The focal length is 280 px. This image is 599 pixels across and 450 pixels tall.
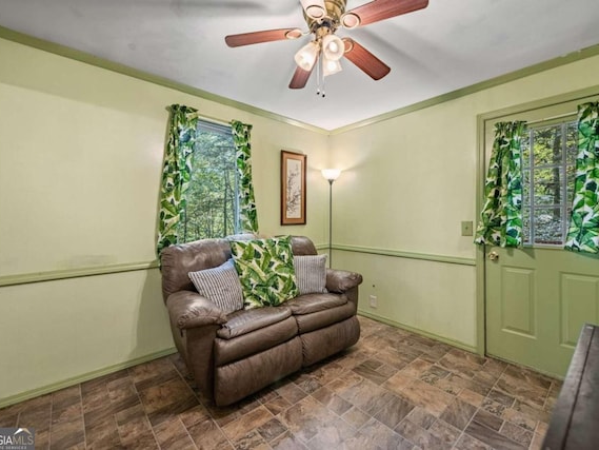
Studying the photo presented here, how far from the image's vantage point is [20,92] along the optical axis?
191 cm

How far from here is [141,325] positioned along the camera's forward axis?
7.87 feet

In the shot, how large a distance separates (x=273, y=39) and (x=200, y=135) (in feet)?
5.18

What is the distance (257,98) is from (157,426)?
9.15 ft

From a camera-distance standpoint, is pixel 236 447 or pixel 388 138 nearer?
pixel 236 447

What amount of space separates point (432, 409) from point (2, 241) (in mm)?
3017

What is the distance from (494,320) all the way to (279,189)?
2517mm

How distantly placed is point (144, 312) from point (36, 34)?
2.14m

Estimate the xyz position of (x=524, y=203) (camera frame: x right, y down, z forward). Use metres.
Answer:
(1.86, -0.18, 2.26)

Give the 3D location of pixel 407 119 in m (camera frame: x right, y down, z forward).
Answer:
(1.18, -1.14, 2.98)

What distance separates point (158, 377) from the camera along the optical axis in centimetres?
219

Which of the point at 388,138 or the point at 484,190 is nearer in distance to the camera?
the point at 484,190

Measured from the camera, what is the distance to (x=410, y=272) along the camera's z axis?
3003 millimetres

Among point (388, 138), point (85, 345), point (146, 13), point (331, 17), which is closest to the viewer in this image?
point (331, 17)

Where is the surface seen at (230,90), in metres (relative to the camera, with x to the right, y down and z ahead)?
(-0.66, -1.29, 2.68)

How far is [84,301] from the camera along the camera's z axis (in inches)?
84.5

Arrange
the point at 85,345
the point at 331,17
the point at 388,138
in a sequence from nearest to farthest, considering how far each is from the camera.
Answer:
1. the point at 331,17
2. the point at 85,345
3. the point at 388,138

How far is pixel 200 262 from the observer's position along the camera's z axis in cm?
231

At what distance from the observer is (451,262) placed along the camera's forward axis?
105 inches

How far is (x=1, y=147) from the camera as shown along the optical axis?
1849 millimetres

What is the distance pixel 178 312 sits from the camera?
68.2 inches

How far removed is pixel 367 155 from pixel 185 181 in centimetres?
211

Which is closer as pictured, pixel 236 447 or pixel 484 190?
pixel 236 447
